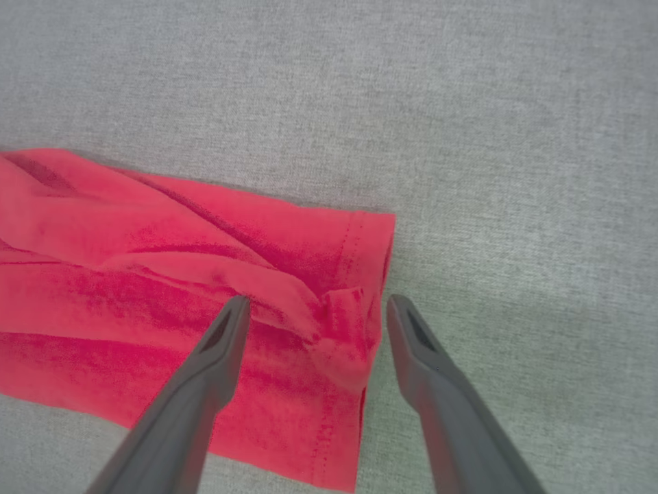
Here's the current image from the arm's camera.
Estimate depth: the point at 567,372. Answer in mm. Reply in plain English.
Roughly 138 mm from the viewpoint.
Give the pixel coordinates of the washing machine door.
I'd need a view that shows the washing machine door, and this one doesn't.
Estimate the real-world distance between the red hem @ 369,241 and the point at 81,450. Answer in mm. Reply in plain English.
Somewhere around 183 mm.
